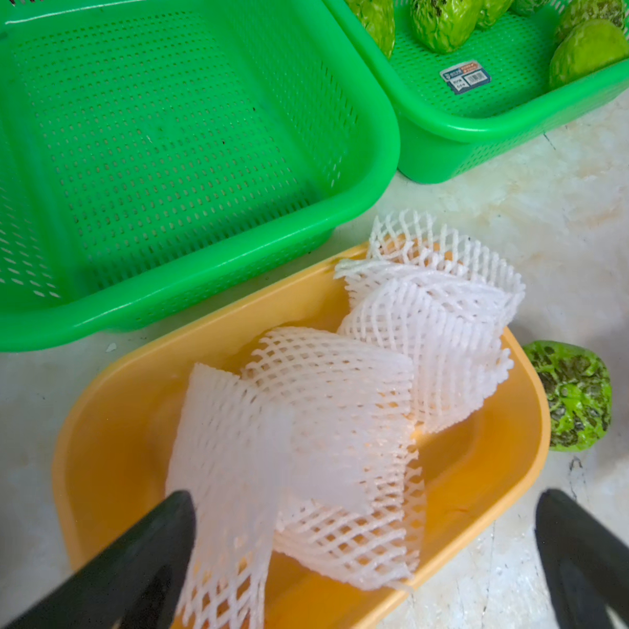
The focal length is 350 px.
Input: If the camera pans left, will the green basket at 102,158 drift toward the middle of the frame?
Output: Yes
Input: To tow the yellow tray at 483,459 further from the centre of the photo, which side of it should the rope be tied to, left or right?
Output: Right
